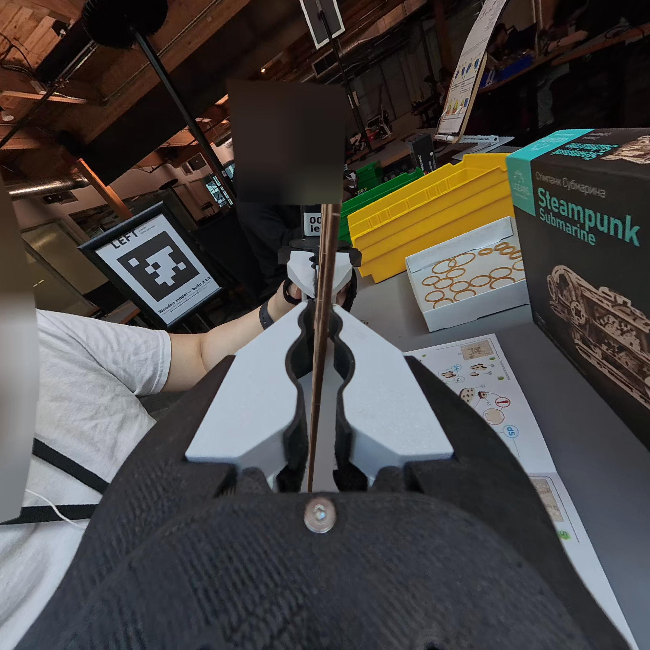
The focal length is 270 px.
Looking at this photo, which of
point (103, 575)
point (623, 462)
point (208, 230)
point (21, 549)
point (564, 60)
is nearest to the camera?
point (103, 575)

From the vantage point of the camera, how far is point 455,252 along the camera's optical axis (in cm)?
46.8

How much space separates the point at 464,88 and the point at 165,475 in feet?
4.276

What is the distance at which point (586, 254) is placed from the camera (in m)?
0.157

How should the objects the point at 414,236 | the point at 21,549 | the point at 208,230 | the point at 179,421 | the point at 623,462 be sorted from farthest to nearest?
the point at 208,230 → the point at 414,236 → the point at 21,549 → the point at 623,462 → the point at 179,421

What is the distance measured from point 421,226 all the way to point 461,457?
0.470 m

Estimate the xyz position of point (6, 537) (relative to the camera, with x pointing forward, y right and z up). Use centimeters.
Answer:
(25.2, -29.4, -19.6)

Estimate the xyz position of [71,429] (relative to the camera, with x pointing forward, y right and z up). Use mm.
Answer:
(334, -310, -127)

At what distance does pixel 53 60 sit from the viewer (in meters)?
3.103

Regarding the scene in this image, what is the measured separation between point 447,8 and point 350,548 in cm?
732.2

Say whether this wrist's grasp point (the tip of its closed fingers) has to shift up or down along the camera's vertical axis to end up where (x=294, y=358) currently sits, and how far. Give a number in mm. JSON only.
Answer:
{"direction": "down", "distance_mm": 25}

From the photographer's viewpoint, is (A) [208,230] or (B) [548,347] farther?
(A) [208,230]

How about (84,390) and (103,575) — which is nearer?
(103,575)

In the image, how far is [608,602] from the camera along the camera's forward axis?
13.3cm

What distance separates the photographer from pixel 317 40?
208.4 cm

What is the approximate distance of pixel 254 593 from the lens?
0.135 feet

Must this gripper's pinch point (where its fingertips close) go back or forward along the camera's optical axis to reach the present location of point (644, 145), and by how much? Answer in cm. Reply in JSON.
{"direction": "back", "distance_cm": 2.7}

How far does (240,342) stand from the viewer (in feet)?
1.434

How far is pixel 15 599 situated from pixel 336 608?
1.304 feet

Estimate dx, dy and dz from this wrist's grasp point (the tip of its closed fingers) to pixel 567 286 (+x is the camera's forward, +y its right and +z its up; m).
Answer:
(0.039, 0.172, 0.014)

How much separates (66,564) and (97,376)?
0.689ft

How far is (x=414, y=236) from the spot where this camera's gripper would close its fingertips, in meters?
0.387

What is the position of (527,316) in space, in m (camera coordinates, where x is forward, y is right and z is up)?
(0.300, 0.223, 0.009)

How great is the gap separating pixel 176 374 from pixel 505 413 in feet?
1.505

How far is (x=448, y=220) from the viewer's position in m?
0.462

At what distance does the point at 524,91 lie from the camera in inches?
124.83

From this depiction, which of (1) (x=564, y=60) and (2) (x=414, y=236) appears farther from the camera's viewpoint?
(1) (x=564, y=60)
